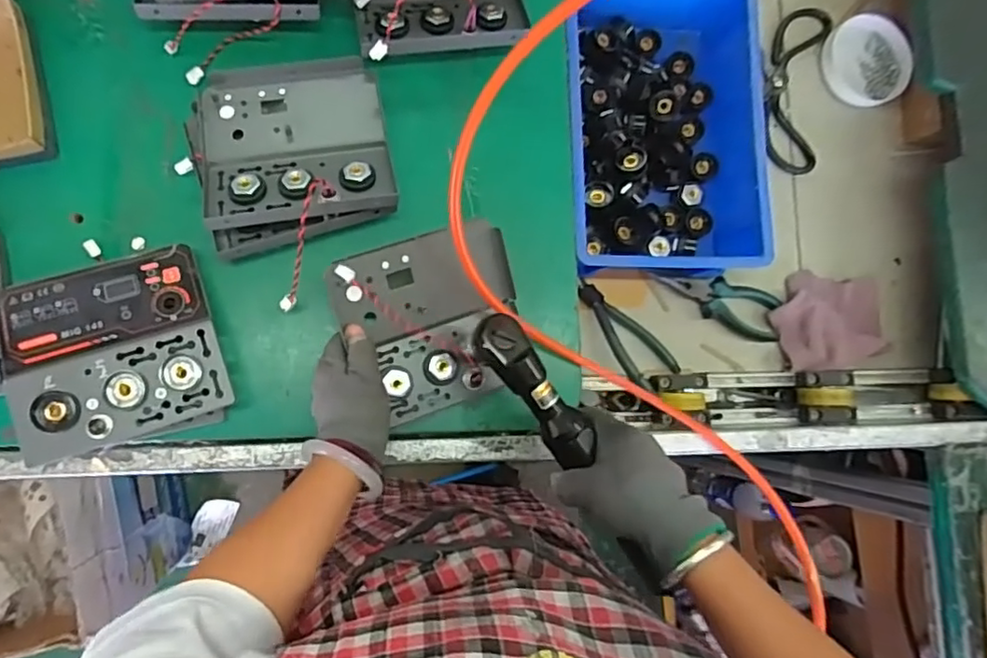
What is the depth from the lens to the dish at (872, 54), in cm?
70.5
